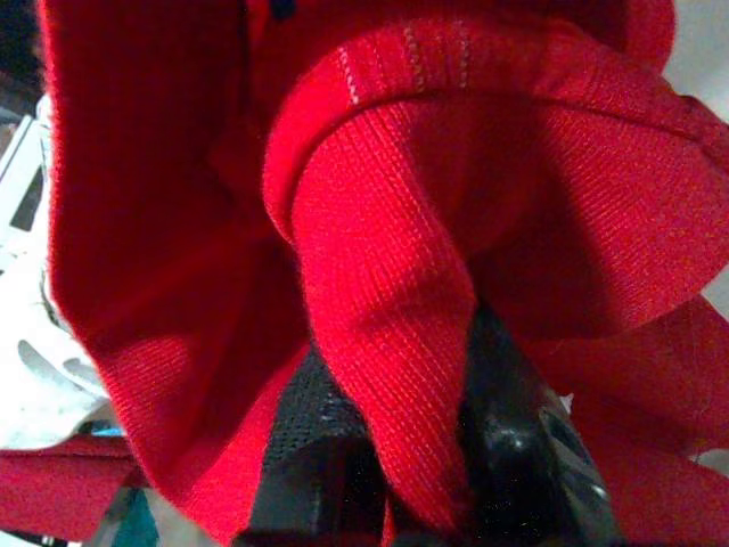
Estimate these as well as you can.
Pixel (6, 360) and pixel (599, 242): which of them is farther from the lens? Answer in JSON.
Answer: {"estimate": "pixel (6, 360)"}
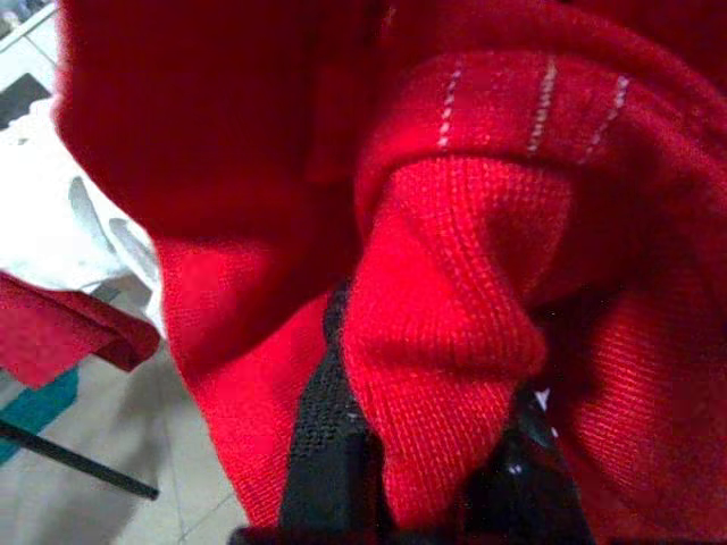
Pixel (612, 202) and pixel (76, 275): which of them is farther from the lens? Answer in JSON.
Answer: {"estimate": "pixel (76, 275)"}
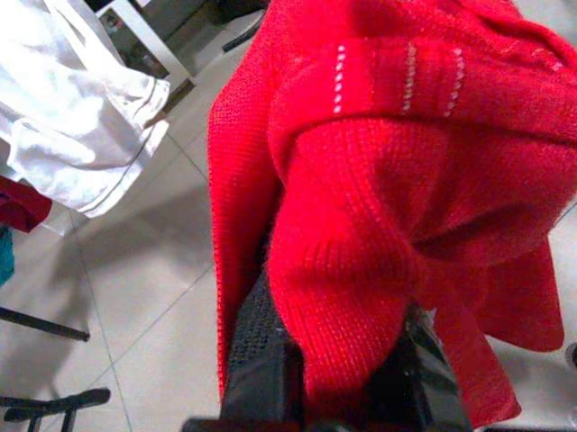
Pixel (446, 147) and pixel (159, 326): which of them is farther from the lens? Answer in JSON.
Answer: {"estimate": "pixel (159, 326)"}
